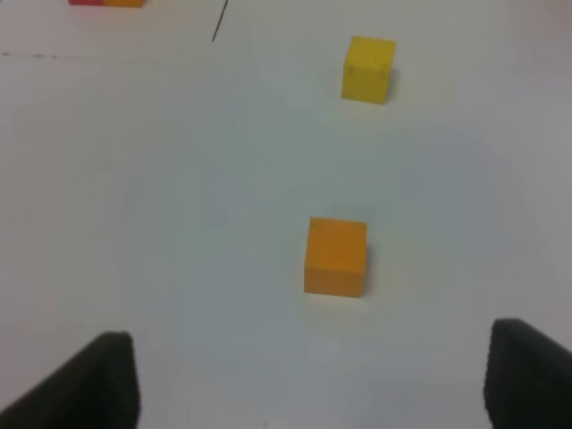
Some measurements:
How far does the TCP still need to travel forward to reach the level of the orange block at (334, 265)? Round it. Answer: 21 centimetres forward.
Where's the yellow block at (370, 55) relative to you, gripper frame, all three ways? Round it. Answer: The move is 8 centimetres right, 2 centimetres up and 39 centimetres forward.
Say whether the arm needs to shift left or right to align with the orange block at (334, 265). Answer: The orange block at (334, 265)? right.
